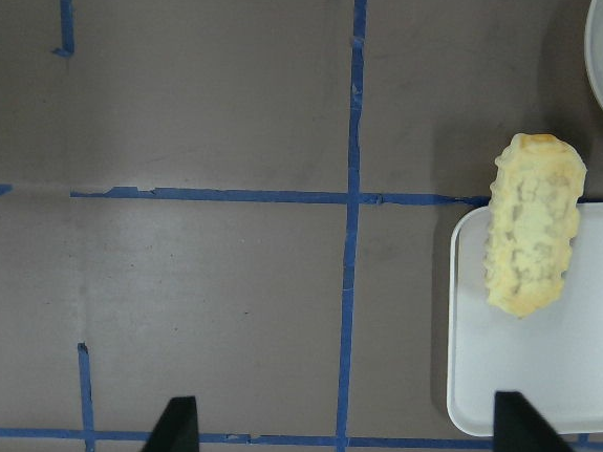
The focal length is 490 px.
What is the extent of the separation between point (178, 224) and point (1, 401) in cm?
25.0

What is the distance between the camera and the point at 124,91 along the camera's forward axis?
16.32 inches

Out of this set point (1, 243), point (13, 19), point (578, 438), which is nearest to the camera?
point (13, 19)

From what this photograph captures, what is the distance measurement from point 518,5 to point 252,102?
234mm

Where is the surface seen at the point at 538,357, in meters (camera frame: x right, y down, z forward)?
(0.222, 0.123, 0.453)

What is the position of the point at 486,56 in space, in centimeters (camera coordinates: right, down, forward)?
(15.5, -14.2, 40.8)

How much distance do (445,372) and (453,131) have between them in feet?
0.734

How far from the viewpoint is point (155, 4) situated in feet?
1.320

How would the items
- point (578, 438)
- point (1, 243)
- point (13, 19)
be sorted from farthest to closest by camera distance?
point (578, 438) > point (1, 243) > point (13, 19)

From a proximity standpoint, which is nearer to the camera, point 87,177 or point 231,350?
point 87,177

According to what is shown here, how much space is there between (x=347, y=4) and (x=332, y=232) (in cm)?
19.1

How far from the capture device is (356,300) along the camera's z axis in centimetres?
44.7

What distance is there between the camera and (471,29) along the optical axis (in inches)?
15.90

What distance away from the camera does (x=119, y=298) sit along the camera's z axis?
449 millimetres

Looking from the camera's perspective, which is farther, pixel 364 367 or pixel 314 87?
pixel 364 367

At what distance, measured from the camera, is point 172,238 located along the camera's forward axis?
43.8 cm

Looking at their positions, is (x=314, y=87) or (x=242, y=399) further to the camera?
(x=242, y=399)

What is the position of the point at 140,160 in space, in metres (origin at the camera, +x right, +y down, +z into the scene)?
(-0.140, -0.056, 0.425)

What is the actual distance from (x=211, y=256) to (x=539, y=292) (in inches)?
11.08

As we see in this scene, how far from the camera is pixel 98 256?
441 millimetres

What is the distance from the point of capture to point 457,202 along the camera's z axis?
430mm

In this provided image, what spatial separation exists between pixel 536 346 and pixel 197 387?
321 millimetres

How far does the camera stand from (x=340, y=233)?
436mm
